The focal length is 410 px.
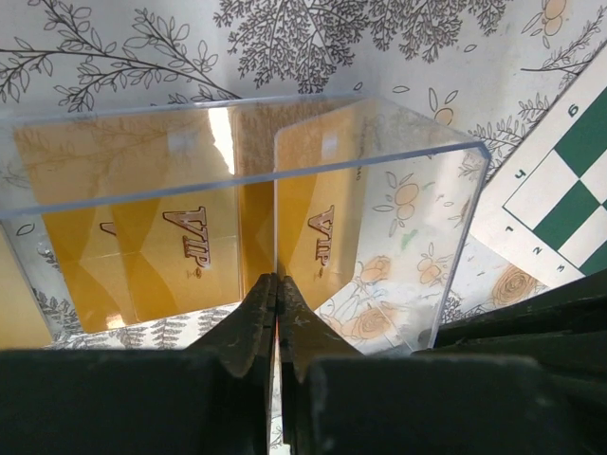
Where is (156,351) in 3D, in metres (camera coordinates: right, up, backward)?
(-0.013, -0.011, -0.034)

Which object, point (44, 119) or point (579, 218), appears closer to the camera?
point (44, 119)

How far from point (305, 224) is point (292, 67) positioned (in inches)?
2.22

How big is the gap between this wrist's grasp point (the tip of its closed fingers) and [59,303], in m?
0.09

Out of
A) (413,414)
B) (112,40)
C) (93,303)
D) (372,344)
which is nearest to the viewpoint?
(413,414)

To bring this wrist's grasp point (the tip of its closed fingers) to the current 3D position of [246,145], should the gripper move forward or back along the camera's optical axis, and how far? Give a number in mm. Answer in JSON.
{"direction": "back", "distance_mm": 20}

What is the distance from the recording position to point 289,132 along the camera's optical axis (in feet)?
0.45

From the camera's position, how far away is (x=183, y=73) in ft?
0.43

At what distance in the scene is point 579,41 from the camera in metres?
0.19

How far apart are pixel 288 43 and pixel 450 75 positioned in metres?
0.07

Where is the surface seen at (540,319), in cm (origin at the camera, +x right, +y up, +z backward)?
(7.1, -2.8, -12.5)

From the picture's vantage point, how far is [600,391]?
0.292 feet

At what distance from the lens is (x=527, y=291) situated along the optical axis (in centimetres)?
28.2

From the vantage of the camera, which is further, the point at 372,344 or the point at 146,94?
the point at 372,344

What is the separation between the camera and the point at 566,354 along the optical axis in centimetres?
10.4

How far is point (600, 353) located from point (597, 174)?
0.18 meters

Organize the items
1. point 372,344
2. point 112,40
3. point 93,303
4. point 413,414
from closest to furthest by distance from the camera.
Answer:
point 413,414, point 112,40, point 93,303, point 372,344

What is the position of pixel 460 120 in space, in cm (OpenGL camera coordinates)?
(6.9, 4.7, -18.4)

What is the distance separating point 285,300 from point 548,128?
0.555 feet

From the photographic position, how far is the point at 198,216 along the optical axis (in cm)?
14.5

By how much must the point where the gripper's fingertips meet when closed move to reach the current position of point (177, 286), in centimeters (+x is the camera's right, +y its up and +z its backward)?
(-4.0, -0.3, -1.1)

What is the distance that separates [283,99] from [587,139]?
17.2 centimetres

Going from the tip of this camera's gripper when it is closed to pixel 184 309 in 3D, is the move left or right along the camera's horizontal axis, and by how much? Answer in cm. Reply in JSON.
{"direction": "left", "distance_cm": 4.0}

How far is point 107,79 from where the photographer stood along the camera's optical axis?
12.3 cm

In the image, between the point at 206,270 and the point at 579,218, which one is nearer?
the point at 206,270

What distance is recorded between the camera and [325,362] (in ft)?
0.11
